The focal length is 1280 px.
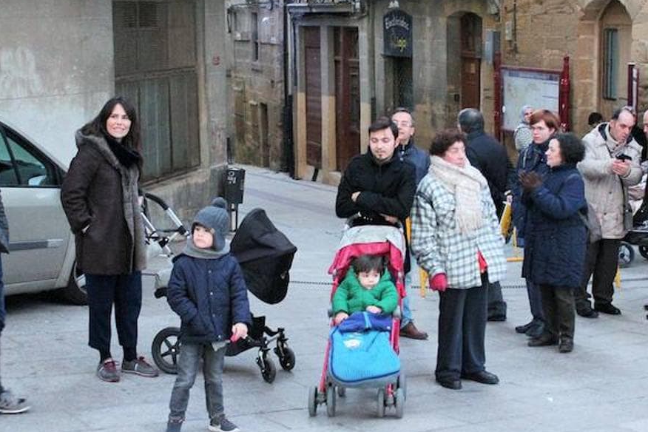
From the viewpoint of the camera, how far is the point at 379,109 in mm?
27708

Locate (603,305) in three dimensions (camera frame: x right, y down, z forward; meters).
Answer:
(2.44, 0.78, 11.17)

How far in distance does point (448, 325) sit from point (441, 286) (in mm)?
337

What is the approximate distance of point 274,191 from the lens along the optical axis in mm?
29147

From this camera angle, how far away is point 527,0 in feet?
68.2

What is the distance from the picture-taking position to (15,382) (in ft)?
28.0

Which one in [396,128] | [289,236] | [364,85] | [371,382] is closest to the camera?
[371,382]

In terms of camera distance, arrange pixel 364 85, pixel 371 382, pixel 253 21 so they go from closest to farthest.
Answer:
pixel 371 382 → pixel 364 85 → pixel 253 21

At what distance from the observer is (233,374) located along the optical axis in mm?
8922

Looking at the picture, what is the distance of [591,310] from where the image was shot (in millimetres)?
11090

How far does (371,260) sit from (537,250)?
194 centimetres

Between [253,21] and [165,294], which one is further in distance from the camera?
[253,21]

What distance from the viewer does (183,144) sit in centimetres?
1710

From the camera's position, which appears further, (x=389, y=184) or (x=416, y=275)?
(x=416, y=275)

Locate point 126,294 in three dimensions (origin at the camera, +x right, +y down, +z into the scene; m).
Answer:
(-1.32, 0.52, 8.63)

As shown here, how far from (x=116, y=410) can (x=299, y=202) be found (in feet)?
60.8

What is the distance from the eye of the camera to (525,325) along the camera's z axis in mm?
10536

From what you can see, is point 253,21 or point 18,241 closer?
point 18,241

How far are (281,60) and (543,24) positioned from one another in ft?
46.4

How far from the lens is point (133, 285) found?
28.4ft

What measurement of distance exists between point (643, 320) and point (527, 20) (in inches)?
422

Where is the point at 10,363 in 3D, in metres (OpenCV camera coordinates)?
(-2.18, 1.02, 9.04)

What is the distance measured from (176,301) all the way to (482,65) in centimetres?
1635
